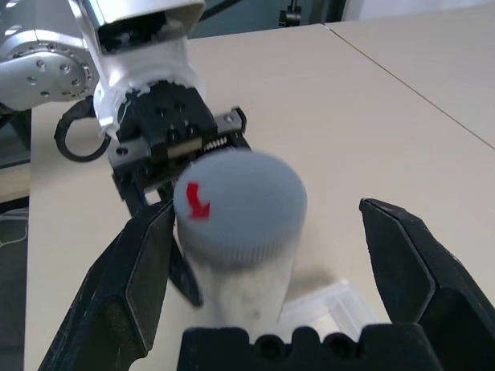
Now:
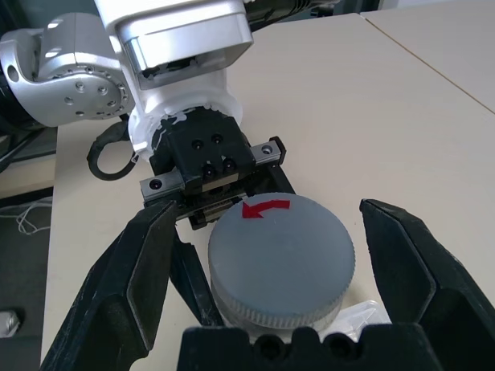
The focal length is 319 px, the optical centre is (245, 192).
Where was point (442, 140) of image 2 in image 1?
[401, 136]
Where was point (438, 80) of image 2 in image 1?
[396, 83]
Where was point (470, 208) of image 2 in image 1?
[427, 194]
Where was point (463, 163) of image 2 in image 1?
[420, 155]
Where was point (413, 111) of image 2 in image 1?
[375, 110]
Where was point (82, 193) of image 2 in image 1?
[56, 189]
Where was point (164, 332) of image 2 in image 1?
hidden
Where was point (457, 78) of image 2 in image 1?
[413, 81]
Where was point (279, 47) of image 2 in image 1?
[249, 53]
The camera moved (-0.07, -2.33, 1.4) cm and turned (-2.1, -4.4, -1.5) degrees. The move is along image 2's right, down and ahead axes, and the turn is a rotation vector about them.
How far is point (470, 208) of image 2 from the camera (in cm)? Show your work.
Same point in image 1: (427, 194)
Lens distortion: small
With the camera's turn undone = (427, 194) rotated by (2.1, 4.4, 1.5) degrees = (461, 187)
Parallax in y = 187 - 208 = -21 px
Pixels from centre = 187 - 192 = -5 px
Depth = (focal length * move down - pixels from centre * move ahead) / parallax = (319 * (-2.33) - (-5) * 1.4) / (-21) = (-743.27 - (-7)) / (-21) = -736.27 / (-21) = 35.1 cm
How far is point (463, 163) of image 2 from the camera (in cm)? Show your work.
Same point in image 1: (420, 155)
Lens distortion: small
With the camera's turn undone = (420, 155) rotated by (2.1, 4.4, 1.5) degrees = (455, 146)
Parallax in y = 146 - 163 = -17 px
Pixels from centre = 146 - 192 = -46 px
Depth = (focal length * move down - pixels from centre * move ahead) / parallax = (319 * (-2.33) - (-46) * 1.4) / (-17) = (-743.27 - (-64.4)) / (-17) = -678.87 / (-17) = 39.9 cm
